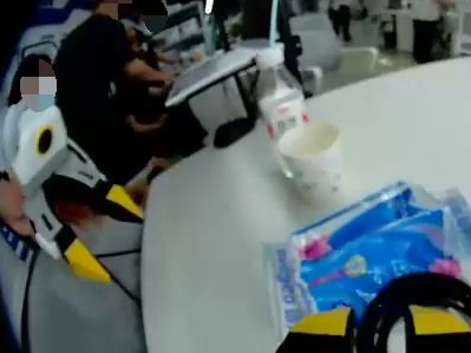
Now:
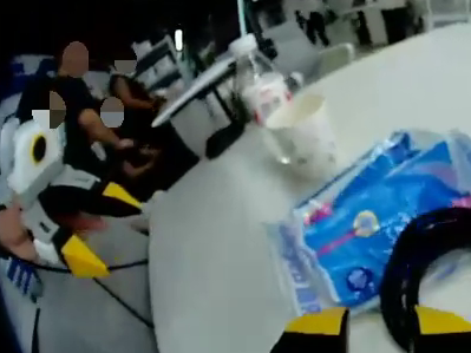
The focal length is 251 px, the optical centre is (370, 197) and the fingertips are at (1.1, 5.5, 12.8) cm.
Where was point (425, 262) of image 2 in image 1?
[399, 312]
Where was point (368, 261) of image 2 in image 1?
[352, 299]
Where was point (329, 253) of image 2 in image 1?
[319, 286]
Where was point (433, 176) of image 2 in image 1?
[424, 235]
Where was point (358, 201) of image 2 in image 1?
[352, 245]
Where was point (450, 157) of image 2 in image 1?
[442, 223]
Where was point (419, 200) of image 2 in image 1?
[407, 254]
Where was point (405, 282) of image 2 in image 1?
[380, 322]
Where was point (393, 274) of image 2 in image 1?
[371, 315]
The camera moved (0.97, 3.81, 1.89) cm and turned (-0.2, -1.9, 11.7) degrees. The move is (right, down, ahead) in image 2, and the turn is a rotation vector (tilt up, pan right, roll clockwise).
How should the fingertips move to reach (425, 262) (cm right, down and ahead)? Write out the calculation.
Match in image 1: (399, 312)
Lens distortion: too large to triangulate
Estimated depth ≈ 15.7 cm
Right of the camera ≈ 3.6 cm
Down from the camera ≈ 4.2 cm
From the fingertips = (right, down, depth) - fingertips = (3.6, 4.2, 15.7) - (1.1, 5.5, 12.8) = (2.5, -1.3, 2.9) cm
If I closed now, would that point be between the fingertips? no
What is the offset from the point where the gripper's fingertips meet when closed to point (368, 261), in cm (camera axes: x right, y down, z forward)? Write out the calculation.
Match in image 1: (352, 299)
Lens distortion: too large to triangulate
Estimated depth ≈ 17.3 cm
Right of the camera = (x - centre x) · depth / focal length = (368 - 370) · 17.3 / 251 = -0.1 cm
Down from the camera = (y - centre y) · depth / focal length = (261 - 197) · 17.3 / 251 = 4.4 cm
From the fingertips = (right, down, depth) - fingertips = (-0.1, 4.4, 17.3) - (1.1, 5.5, 12.8) = (-1.2, -1.1, 4.5) cm
If I closed now, would that point be between the fingertips? no
